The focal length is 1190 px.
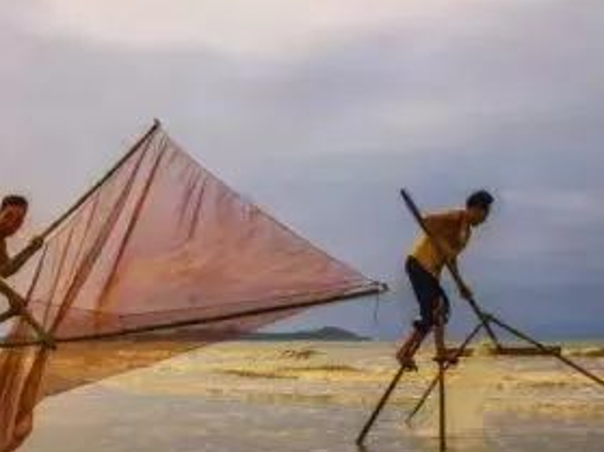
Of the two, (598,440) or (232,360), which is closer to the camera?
(598,440)

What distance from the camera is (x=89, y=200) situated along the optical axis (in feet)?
33.8

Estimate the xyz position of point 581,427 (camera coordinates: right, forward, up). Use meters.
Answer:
(3.68, 15.89, -2.66)

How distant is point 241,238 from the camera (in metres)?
9.71

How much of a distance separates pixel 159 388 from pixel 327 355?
30303 millimetres

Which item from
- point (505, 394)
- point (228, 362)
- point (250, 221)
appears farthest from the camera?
point (228, 362)

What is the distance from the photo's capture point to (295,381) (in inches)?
1180

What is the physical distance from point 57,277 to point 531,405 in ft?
39.0

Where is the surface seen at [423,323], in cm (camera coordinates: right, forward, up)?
(129, 1283, -104)

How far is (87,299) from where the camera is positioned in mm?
10059

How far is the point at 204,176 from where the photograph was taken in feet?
32.7

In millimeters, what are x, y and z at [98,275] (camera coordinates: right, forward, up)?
(-1733, 10070, -422)

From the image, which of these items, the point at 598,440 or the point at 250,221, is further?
the point at 598,440

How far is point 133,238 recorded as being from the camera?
395 inches

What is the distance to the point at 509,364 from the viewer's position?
1415 inches

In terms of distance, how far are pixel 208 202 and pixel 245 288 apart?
32.0 inches

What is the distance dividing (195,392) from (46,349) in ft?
51.2

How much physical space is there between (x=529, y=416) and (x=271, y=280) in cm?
930

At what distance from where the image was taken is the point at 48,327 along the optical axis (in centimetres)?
1004

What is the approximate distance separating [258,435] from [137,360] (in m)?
5.04

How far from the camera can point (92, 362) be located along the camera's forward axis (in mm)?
10203

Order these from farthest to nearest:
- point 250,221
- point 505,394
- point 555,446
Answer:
point 505,394 → point 555,446 → point 250,221

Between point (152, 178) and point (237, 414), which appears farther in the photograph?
point (237, 414)
